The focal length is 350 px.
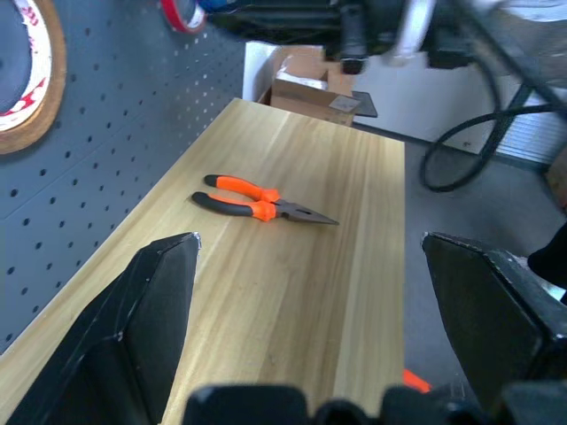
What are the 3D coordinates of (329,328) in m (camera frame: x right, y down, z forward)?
(0.041, 0.099, 0.303)

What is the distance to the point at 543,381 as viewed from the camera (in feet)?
0.20

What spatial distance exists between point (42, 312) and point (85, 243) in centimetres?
6.3

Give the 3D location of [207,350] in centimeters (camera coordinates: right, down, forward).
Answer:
(-5.9, 10.7, 27.3)

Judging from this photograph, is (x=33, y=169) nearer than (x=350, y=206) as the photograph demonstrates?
Yes

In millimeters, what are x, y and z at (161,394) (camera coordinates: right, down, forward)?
(-25, 38, 73)

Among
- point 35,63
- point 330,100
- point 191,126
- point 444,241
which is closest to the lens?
point 444,241

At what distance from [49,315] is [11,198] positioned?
0.353 ft

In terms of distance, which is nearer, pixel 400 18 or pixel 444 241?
pixel 444 241

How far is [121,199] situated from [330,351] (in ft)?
0.79

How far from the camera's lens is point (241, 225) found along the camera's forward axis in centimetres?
37.7

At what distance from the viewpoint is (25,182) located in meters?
0.22

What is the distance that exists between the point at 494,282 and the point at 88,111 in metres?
0.28

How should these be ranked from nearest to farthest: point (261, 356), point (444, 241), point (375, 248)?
1. point (444, 241)
2. point (261, 356)
3. point (375, 248)

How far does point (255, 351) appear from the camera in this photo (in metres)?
0.28

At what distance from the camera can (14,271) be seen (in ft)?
0.78

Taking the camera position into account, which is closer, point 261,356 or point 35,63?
point 35,63

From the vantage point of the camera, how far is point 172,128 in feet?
1.31

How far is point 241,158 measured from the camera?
465 mm

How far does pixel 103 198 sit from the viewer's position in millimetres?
310

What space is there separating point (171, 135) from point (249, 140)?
12.8 centimetres

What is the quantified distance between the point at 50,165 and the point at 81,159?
0.03 m

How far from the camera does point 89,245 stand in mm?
310
